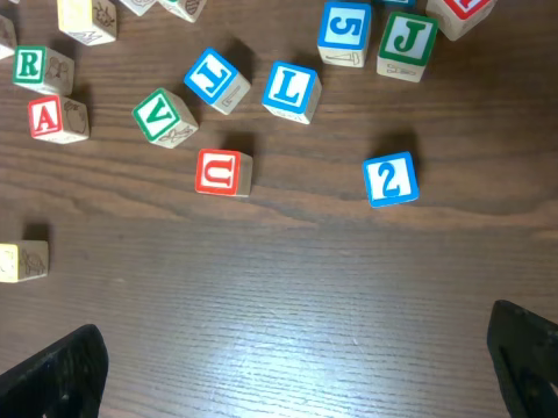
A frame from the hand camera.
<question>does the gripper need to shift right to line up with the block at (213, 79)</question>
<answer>no</answer>
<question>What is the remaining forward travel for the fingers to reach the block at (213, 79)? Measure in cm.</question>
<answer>19.8cm</answer>
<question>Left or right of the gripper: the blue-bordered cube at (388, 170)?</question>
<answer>right</answer>
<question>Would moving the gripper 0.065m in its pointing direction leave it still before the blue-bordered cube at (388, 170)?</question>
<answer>yes</answer>
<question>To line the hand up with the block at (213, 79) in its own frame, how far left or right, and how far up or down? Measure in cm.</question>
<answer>4.9cm to the left / 4.4cm up</answer>
